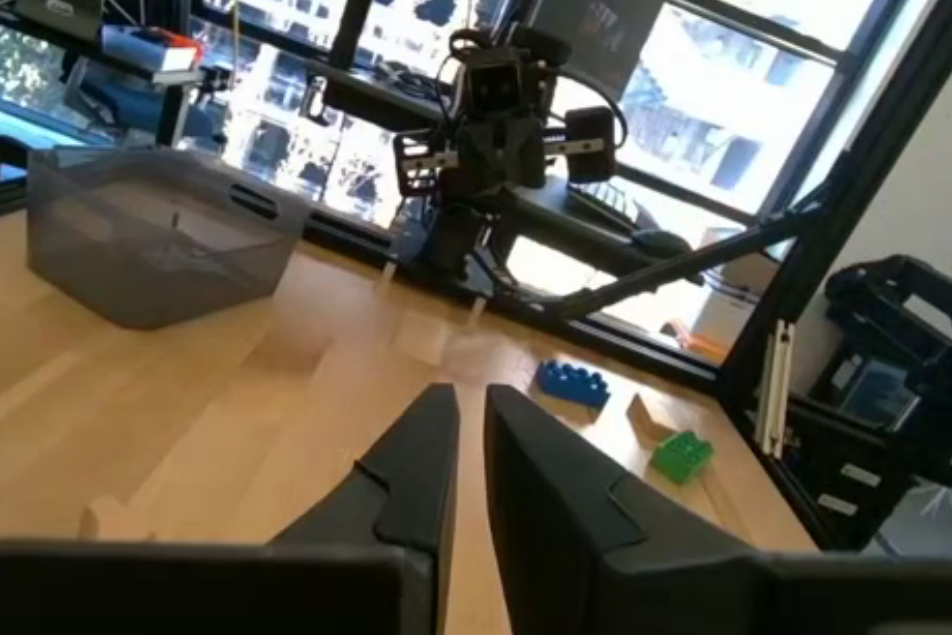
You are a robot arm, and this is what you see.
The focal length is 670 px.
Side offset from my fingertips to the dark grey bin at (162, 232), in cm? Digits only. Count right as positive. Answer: -18.1
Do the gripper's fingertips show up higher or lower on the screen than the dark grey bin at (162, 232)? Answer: lower
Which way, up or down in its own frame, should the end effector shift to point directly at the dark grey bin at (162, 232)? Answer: down
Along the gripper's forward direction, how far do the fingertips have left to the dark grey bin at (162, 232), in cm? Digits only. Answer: 34.8
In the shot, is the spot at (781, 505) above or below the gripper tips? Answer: below
